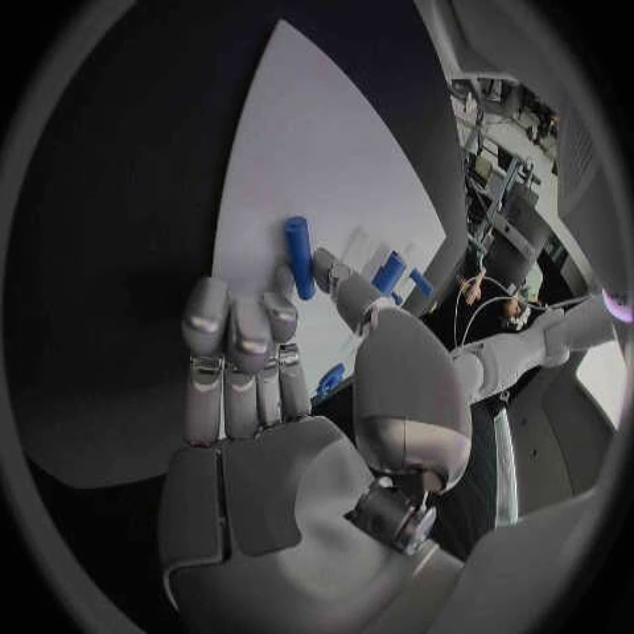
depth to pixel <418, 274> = 9.9 inches
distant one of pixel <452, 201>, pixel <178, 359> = pixel <452, 201>
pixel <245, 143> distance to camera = 2.6 inches
